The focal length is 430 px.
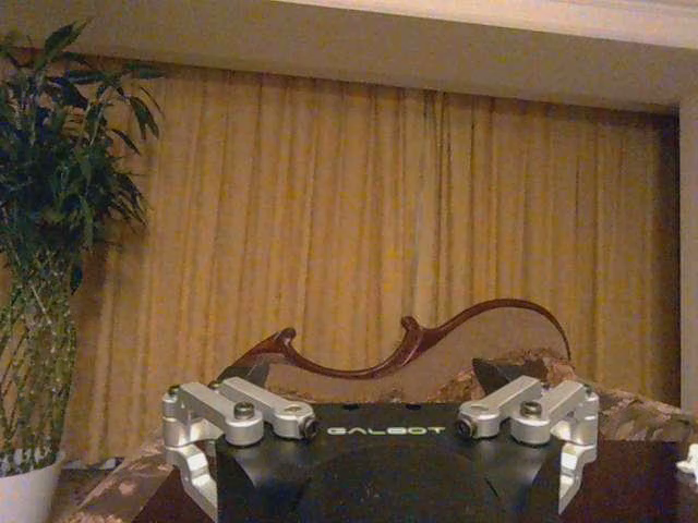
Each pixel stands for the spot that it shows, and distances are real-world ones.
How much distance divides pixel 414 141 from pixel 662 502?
7.614 feet

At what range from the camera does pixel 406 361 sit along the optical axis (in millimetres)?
2024

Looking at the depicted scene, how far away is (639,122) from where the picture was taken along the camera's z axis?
2.826 metres

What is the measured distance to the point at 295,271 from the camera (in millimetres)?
2507

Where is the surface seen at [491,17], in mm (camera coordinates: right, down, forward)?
(609, -1080, 1850)

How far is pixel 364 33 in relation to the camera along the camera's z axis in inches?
78.17

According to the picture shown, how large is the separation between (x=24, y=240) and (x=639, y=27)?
276.9 centimetres

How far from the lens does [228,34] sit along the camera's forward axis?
207.9 cm

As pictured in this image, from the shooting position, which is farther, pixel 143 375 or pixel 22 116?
pixel 143 375

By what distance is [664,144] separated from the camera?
2.824 m

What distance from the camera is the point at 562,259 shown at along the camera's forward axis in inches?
106.17

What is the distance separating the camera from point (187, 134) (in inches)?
97.81

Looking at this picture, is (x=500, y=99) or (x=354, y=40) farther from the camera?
(x=500, y=99)

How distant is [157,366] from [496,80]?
2508 millimetres

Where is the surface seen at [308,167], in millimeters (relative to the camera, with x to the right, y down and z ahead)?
(-253, -589, 2547)

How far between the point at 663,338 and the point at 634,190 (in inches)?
38.33

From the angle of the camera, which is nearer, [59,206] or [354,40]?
[59,206]
